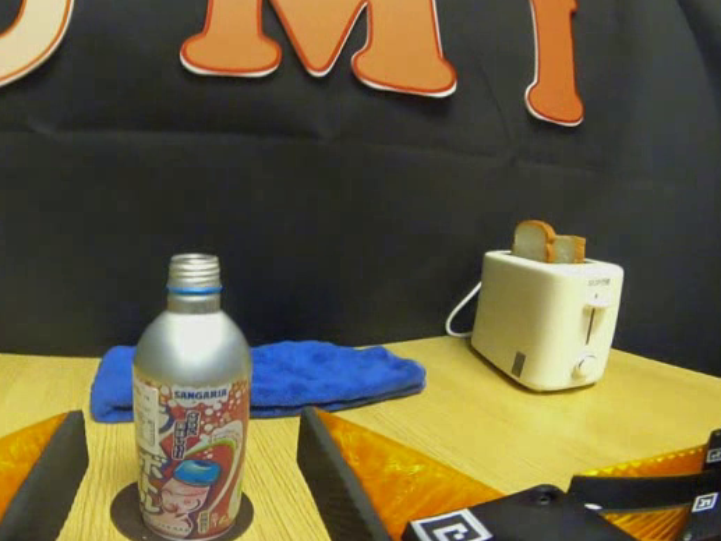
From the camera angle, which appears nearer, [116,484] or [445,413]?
[116,484]

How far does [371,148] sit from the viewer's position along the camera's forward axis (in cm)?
56.2

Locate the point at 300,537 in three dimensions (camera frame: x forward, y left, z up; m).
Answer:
(0.237, 0.017, -0.191)

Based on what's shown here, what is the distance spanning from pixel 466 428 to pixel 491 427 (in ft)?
0.092

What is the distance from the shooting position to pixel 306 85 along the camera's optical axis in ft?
1.638

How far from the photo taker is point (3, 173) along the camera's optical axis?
36.7cm

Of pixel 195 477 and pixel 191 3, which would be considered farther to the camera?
pixel 191 3

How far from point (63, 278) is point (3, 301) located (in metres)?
0.089

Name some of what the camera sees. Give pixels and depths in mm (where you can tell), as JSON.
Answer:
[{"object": "water bottle", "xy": [193, 398]}, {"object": "blue towel", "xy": [317, 374], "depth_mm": 489}]

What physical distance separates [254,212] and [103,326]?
247 millimetres

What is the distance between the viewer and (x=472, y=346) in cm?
67.3

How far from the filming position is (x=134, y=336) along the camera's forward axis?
496 millimetres

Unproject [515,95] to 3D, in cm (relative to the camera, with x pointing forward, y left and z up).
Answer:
(65.8, -28.0, 30.1)

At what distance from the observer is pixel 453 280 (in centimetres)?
69.2

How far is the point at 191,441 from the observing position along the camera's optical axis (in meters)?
0.193

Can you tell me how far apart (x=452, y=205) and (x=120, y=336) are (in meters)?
0.504

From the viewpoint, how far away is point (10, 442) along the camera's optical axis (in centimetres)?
9.5
